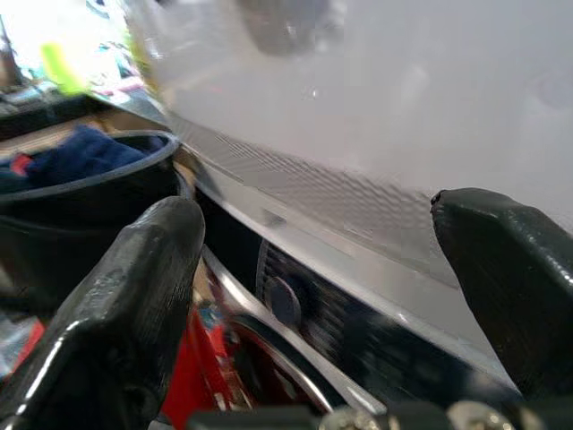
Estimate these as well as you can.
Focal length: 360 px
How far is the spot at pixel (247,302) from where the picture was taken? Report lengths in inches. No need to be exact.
17 inches

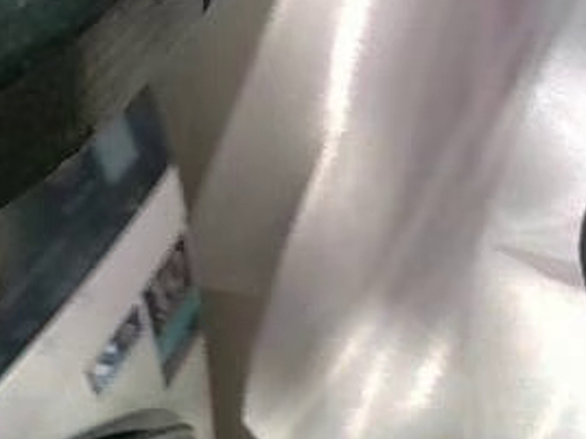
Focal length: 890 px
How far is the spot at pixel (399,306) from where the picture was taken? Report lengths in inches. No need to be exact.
18 inches

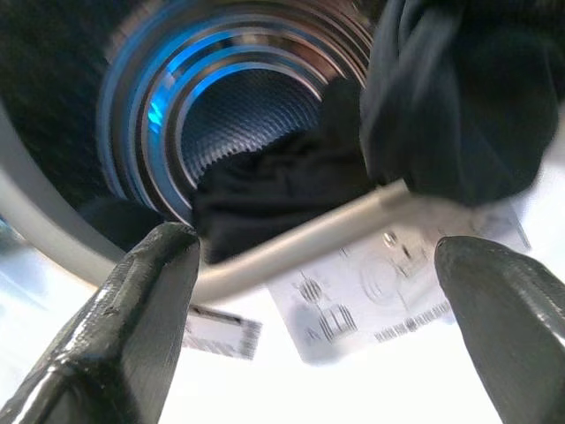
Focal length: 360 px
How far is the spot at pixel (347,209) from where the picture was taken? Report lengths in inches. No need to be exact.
8 inches

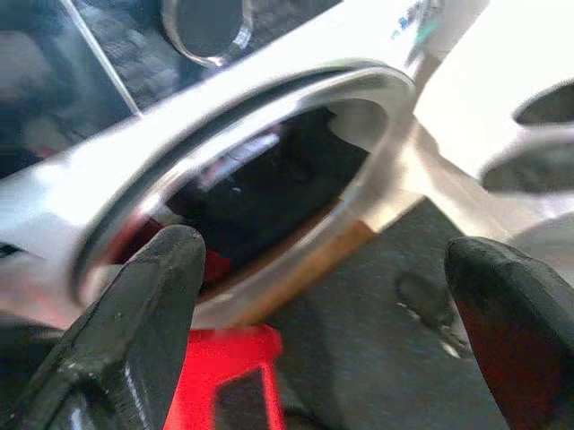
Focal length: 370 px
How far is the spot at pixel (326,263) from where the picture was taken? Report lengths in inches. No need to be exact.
34 inches

